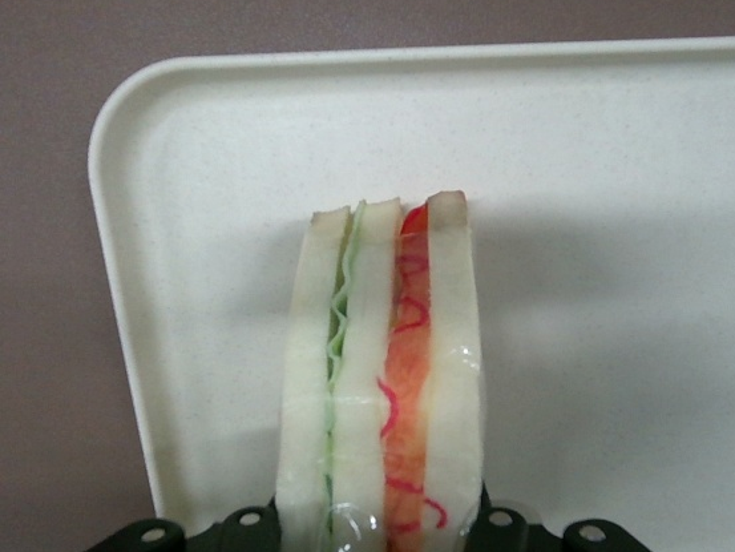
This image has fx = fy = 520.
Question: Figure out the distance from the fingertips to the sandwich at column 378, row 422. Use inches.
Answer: 2.0

